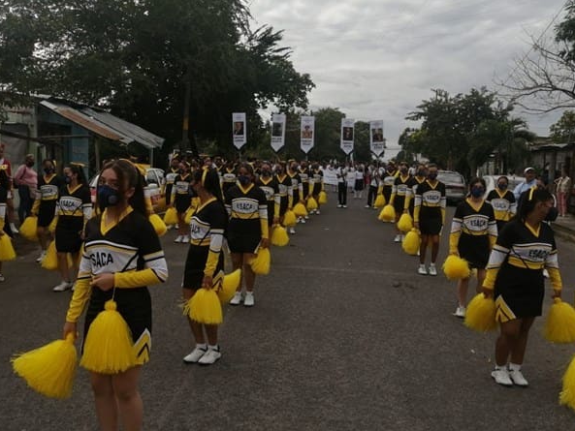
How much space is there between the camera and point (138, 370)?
3223 millimetres

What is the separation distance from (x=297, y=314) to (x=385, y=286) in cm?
224

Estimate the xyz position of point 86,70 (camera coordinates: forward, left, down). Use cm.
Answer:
(2447, 888, -643)

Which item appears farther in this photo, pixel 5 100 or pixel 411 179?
pixel 411 179

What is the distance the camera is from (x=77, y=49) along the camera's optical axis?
88.8 feet

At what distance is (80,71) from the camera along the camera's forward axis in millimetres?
24554

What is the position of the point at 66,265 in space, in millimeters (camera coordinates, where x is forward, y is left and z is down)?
(7584, 3049, 695)

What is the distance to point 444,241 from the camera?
13.5 metres

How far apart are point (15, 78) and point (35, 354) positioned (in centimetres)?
889

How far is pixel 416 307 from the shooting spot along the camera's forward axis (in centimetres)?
741

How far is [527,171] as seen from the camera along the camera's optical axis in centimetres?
928

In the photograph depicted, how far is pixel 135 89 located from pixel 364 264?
65.6ft

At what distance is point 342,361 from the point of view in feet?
17.3

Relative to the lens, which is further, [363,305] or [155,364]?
[363,305]

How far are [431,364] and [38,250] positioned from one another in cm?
866

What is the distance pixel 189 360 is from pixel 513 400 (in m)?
2.78

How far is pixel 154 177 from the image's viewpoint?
18.0 metres

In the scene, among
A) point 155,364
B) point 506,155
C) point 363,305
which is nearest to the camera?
point 155,364

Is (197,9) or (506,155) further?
(506,155)

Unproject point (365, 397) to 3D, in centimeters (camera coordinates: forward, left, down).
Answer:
(447, -62, 146)

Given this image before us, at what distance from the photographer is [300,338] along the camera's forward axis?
5928 mm

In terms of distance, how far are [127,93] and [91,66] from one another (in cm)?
243

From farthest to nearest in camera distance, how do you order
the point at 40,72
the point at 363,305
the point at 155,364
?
the point at 40,72 > the point at 363,305 > the point at 155,364
